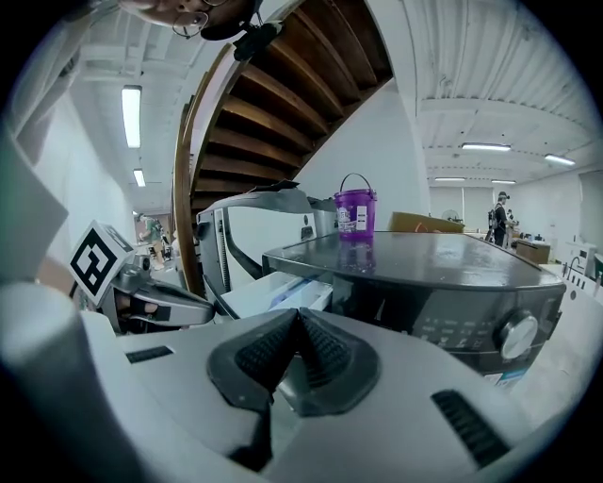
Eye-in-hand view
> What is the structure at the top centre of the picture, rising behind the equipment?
A wooden staircase.
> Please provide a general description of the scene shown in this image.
The image is a wide, fisheye view of an indoor room with white walls, a white ceiling and fluorescent-style lights. A gripper with dark-padded jaws occupies the foreground, and beyond it are a dark appliance with a control knob, a small bucket and other equipment. A wooden staircase rises behind them, and a person stands in the background on the right.
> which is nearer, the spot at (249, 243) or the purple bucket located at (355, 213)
That would be the purple bucket located at (355, 213).
